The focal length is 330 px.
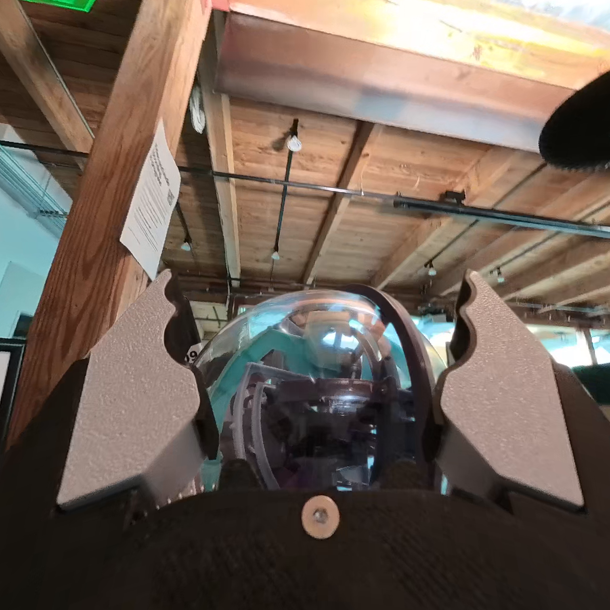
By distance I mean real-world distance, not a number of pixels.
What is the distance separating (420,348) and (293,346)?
66 mm

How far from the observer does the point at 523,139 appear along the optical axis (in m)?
1.952

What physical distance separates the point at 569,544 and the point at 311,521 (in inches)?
1.58

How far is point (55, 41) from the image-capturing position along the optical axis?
2.243 m

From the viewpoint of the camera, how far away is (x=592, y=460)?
60mm

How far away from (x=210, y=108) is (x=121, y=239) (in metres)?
2.028

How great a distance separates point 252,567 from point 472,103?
239.0 cm

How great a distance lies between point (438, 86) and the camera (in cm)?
178.7

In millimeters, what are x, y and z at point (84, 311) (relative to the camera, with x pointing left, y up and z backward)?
(530, -10, -821)

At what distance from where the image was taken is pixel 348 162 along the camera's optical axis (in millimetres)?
3151

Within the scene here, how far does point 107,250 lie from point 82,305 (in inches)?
6.10

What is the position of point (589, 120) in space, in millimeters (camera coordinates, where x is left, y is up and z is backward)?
(-812, 527, -858)

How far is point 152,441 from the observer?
0.067m

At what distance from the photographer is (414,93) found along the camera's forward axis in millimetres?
1788

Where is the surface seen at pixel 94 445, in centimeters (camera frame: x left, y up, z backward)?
(4.0, -2.7, -6.7)

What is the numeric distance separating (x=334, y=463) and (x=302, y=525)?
0.114 m

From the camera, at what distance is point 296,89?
1433mm

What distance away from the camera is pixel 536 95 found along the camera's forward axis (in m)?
1.802
